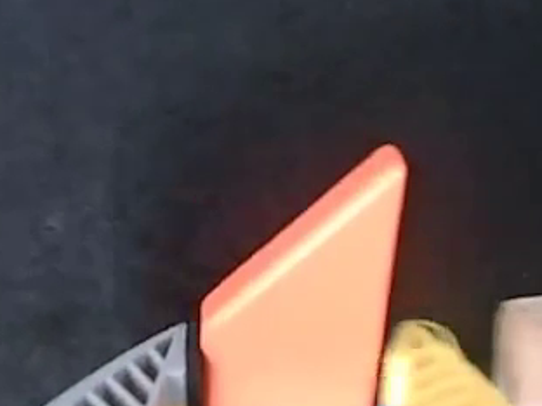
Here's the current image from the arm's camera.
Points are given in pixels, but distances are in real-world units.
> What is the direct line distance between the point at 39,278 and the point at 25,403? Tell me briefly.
About 0.8 in.
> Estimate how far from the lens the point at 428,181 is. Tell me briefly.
About 4.1 in.
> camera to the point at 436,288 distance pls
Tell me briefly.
4.3 in.
